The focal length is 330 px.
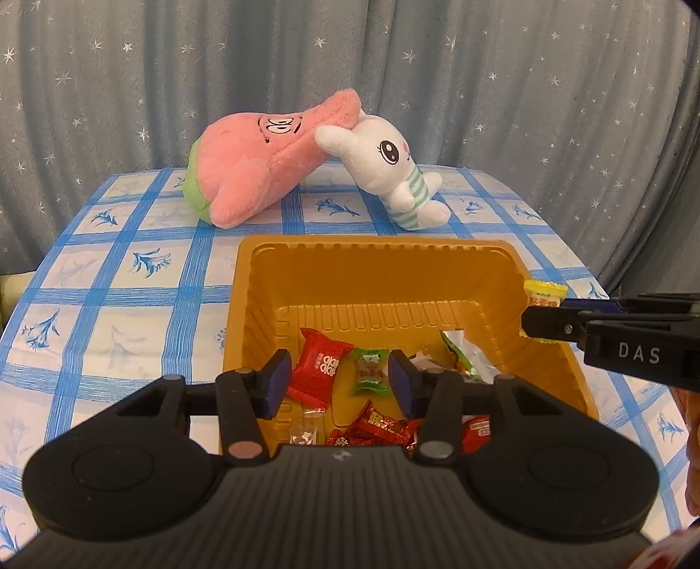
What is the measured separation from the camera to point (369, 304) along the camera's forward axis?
31.9 centimetres

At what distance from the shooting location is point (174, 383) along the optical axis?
0.280ft

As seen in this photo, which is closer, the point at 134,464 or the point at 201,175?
the point at 134,464

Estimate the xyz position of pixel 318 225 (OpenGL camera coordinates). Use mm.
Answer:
(-30, 67, -420)

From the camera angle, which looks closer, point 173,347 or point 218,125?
point 173,347

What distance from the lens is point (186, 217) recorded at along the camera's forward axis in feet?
1.329

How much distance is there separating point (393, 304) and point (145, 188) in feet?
1.438

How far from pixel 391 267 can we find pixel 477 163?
54.5cm

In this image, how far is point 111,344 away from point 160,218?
21.0 centimetres

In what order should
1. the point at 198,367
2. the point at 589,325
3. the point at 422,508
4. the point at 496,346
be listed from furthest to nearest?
1. the point at 496,346
2. the point at 198,367
3. the point at 589,325
4. the point at 422,508

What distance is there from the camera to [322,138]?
1.075ft

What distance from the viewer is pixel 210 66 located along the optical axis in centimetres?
45.9

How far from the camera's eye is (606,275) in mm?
1038

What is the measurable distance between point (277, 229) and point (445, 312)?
225 millimetres

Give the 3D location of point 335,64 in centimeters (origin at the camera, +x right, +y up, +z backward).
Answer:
(-1.0, 34.5, -45.0)

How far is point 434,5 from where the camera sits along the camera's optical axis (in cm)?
41.1

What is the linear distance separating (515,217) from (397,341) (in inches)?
14.31

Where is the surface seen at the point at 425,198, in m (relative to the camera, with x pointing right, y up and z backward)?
(0.105, 0.099, -0.392)

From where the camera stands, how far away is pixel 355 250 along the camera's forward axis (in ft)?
0.935

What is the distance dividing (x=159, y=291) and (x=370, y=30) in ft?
1.681

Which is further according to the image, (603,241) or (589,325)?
(603,241)

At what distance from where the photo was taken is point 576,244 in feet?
3.048

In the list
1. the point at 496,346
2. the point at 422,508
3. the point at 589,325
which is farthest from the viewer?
the point at 496,346
